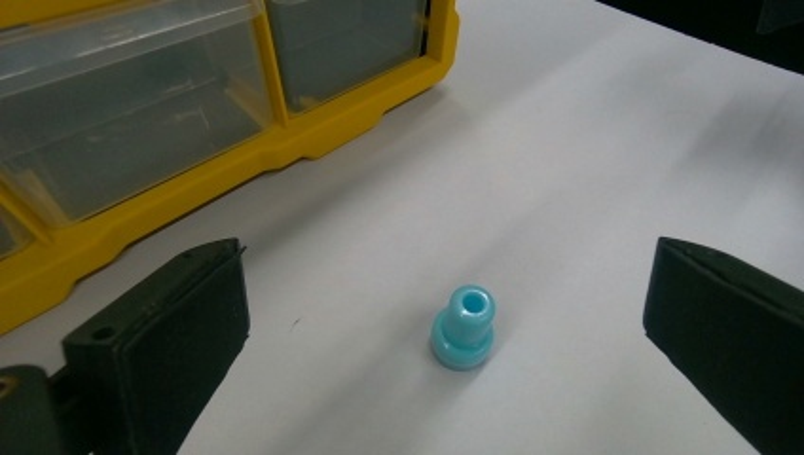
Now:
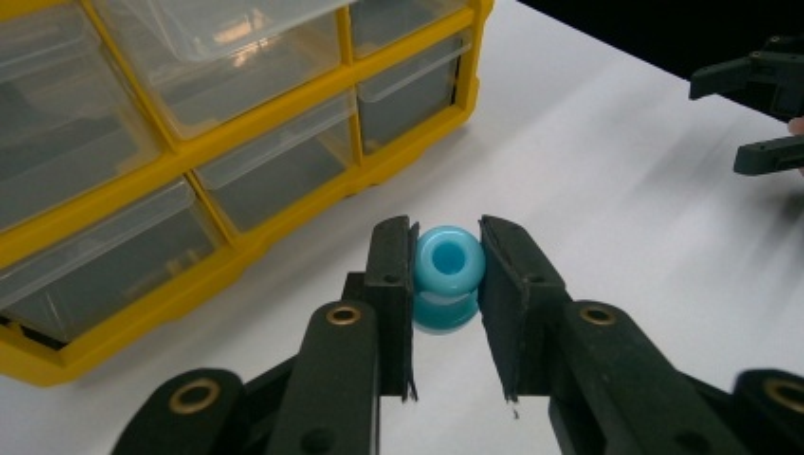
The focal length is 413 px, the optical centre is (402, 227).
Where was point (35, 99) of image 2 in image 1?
out of view
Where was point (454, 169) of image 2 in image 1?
[426, 140]
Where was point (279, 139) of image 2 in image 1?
[101, 39]
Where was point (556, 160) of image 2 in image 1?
[566, 130]
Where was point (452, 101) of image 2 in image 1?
[422, 51]
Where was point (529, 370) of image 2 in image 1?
on the gripper
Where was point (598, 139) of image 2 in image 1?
[618, 106]
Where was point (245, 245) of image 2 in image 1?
[74, 242]
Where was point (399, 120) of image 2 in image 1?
[344, 63]
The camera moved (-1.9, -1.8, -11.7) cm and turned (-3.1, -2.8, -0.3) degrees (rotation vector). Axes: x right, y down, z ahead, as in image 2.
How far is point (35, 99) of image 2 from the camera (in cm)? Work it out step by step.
In image 1: out of view, so can't triangulate
Estimated depth ≈ 16.5 cm
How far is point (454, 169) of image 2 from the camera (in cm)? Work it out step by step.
In image 1: (426, 140)
Lens distortion: small
Corrected for the turn = (426, 140) rotated by (3.1, 2.8, 0.3) degrees = (447, 116)
Parallax in y = 116 − 169 = -53 px
Pixels from centre = 116 − 227 = -111 px
Depth = (focal length × move down − pixels from centre × move ahead) / parallax = (413 × (-1.8) − (-111) × (-11.7)) / (-53) = (-743.4 − 1298.7) / (-53) = -2042.1 / (-53) = 38.5 cm
